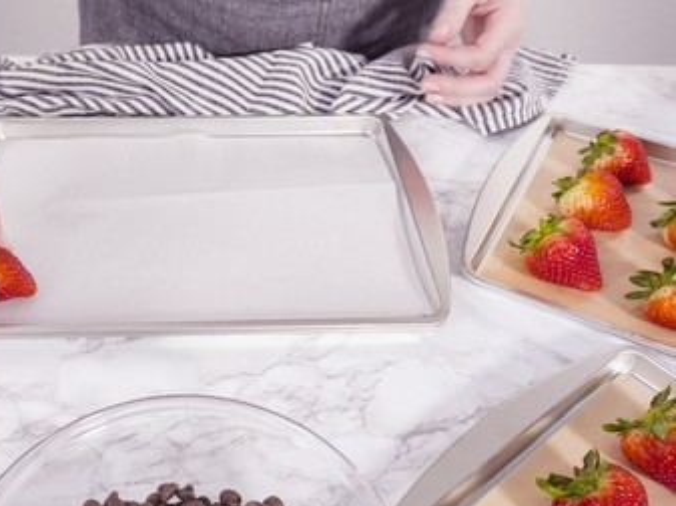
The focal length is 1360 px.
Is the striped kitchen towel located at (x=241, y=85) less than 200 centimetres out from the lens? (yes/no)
Yes
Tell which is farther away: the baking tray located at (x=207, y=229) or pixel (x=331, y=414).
The baking tray located at (x=207, y=229)
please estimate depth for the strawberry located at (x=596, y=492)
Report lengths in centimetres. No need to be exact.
76 centimetres
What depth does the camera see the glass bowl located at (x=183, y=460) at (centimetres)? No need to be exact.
80 centimetres
